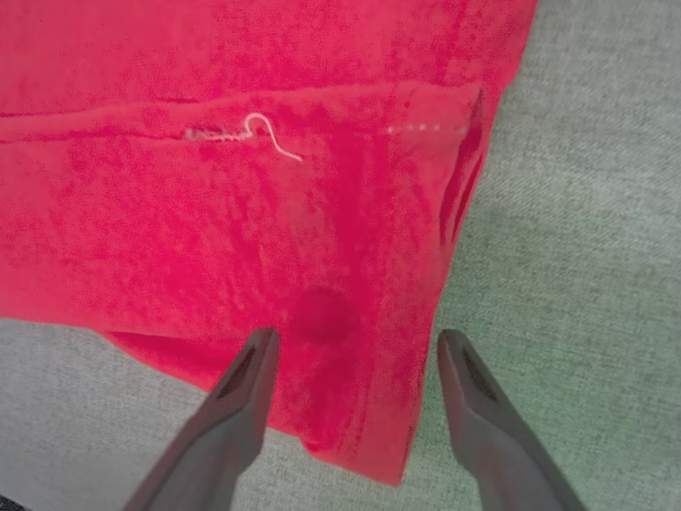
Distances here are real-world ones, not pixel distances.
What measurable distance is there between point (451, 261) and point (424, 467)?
5.9 cm

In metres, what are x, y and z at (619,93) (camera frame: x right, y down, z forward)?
(0.067, -0.039, 0.101)

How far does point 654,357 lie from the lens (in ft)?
0.33

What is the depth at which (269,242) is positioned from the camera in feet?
0.38

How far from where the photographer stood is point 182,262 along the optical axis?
4.88 inches

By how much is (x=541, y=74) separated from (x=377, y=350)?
8.1 cm

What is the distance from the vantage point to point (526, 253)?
4.23 inches

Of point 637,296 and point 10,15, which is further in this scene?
point 10,15

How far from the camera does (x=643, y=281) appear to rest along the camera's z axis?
3.98 inches

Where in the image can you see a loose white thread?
[248, 131]

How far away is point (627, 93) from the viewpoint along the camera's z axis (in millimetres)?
101

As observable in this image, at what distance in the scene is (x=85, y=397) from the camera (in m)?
0.15

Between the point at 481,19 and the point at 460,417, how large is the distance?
92 millimetres

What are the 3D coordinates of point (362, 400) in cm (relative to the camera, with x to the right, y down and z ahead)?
(0.6, 3.9, 11.4)

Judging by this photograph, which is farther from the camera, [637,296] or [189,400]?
[189,400]

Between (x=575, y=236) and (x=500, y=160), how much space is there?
27 mm

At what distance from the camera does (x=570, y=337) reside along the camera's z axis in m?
0.11
